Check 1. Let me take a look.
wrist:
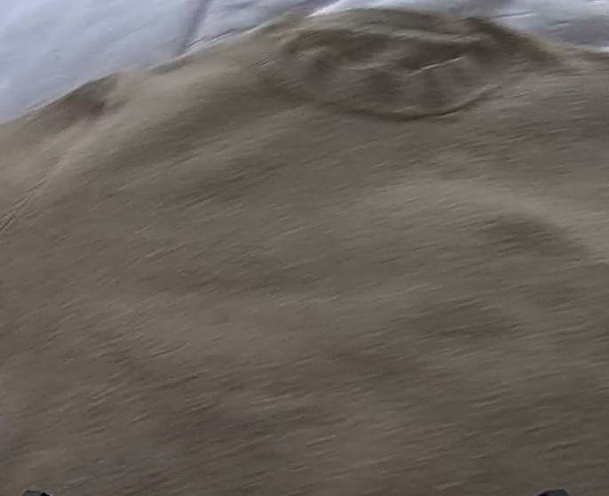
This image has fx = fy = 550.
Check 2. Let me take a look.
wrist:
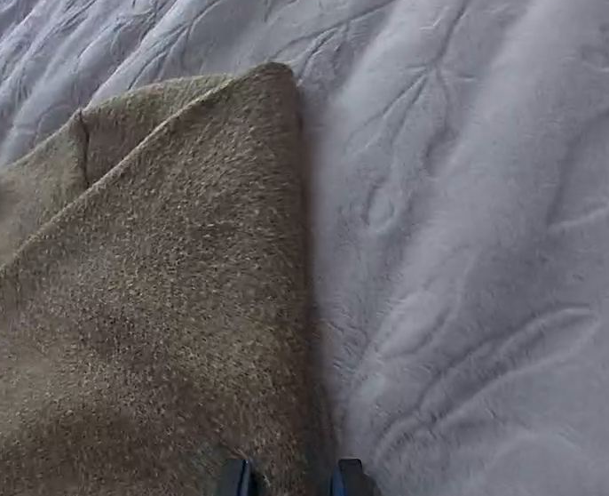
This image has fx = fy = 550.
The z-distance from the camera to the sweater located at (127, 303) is 15 centimetres.
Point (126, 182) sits 18 centimetres from the camera.
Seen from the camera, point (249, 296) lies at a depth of 13 centimetres.
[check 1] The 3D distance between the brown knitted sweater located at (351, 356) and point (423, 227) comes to 7 centimetres.
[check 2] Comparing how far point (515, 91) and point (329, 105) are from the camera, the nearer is point (515, 91).
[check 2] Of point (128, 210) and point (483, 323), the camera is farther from point (128, 210).
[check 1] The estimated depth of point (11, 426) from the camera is 20 centimetres.
